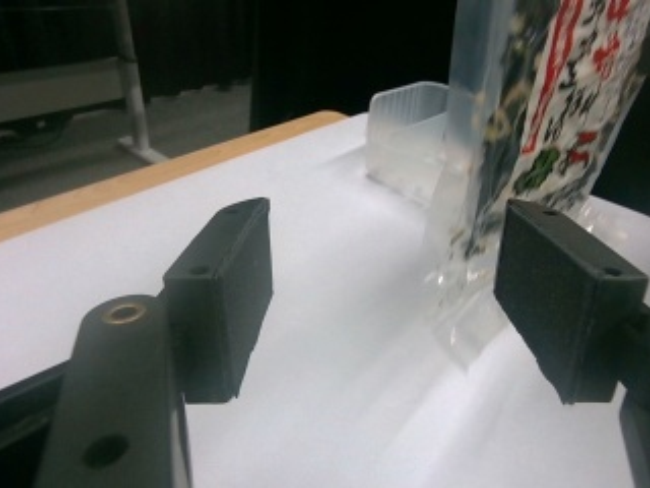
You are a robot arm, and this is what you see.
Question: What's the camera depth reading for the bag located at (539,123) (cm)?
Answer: 20.5 cm

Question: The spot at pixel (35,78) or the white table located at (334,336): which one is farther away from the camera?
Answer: the spot at pixel (35,78)

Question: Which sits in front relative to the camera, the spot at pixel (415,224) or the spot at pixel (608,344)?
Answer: the spot at pixel (608,344)

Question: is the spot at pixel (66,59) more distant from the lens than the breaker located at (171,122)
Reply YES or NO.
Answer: not in this picture

